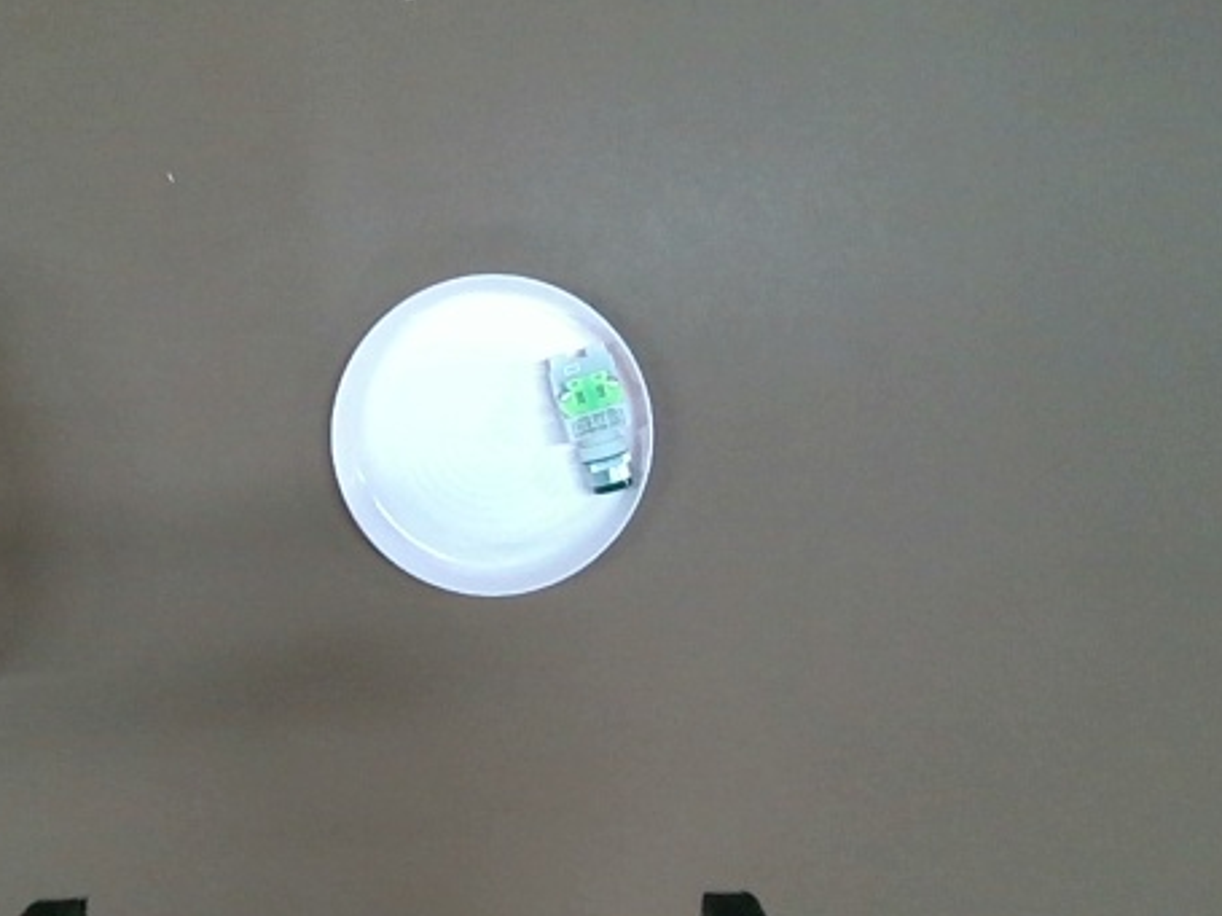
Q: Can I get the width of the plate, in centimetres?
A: 18.3 centimetres
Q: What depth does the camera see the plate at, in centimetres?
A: 61.0 centimetres
